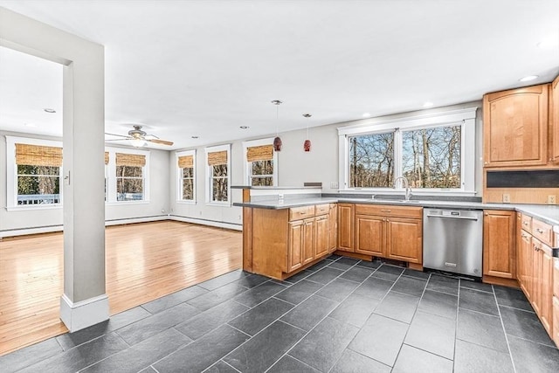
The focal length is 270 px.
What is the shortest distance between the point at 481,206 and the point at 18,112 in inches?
273

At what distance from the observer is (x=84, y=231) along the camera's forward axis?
2.19 meters

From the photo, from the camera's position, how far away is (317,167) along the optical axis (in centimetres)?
534

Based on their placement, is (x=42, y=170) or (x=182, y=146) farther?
(x=182, y=146)

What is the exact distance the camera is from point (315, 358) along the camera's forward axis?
182 cm

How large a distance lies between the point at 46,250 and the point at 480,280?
681 cm

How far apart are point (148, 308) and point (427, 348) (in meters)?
2.40

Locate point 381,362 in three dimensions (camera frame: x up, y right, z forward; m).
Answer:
(-1.18, 0.68, 1.78)

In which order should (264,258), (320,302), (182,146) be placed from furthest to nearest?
1. (182,146)
2. (264,258)
3. (320,302)

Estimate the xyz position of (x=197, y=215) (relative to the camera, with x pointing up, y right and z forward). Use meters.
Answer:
(-0.87, -2.45, 8.00)

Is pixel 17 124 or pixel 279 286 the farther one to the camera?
pixel 17 124

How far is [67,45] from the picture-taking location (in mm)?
2104

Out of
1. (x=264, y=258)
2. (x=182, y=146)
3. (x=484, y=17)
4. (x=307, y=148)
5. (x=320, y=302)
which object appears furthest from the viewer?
(x=182, y=146)

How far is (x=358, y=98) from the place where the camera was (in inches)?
145

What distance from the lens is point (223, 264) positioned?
396 centimetres

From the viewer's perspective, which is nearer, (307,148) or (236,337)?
(236,337)

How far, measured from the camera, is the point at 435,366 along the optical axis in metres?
1.74

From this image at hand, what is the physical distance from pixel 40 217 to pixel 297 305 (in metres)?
6.83

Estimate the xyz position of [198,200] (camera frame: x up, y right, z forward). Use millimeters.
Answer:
(-420, -2426, 8000)

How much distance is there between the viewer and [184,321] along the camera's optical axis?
90.9 inches

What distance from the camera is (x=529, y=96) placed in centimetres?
320

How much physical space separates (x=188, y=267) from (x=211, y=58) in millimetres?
2765

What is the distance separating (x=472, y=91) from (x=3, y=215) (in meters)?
8.91
